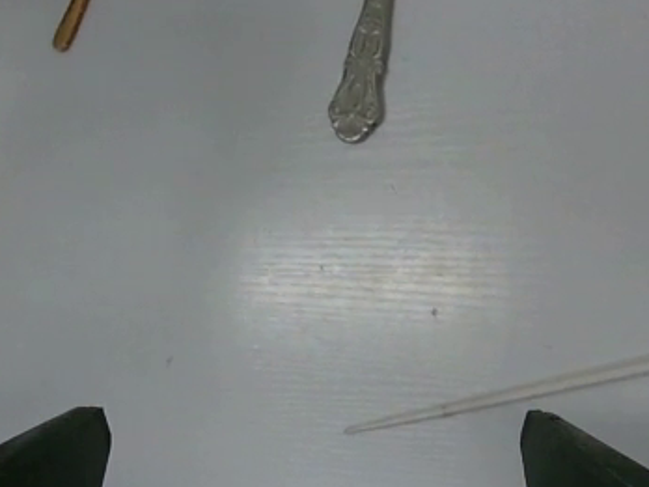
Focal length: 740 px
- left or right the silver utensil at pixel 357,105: right
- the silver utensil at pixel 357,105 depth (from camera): 34.9 cm
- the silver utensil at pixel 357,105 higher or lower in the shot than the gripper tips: higher
